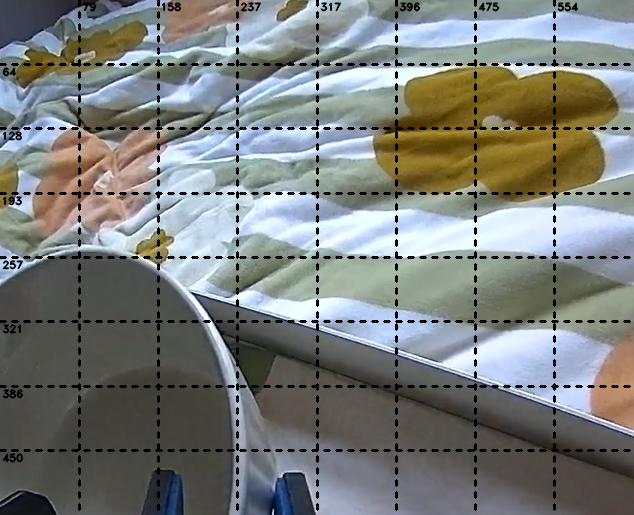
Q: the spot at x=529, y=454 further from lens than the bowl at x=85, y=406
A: Yes
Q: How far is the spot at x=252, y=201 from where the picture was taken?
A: Approx. 62.7 cm
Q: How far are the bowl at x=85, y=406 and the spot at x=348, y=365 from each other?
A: Approx. 11.7 cm
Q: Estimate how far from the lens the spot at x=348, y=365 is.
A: Approx. 22.9 cm
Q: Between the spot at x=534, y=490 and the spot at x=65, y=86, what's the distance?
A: Approx. 97.1 cm
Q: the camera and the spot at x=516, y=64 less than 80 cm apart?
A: Yes
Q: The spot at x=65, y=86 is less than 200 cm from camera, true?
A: Yes
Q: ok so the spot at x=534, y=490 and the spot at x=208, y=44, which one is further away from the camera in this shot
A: The spot at x=208, y=44
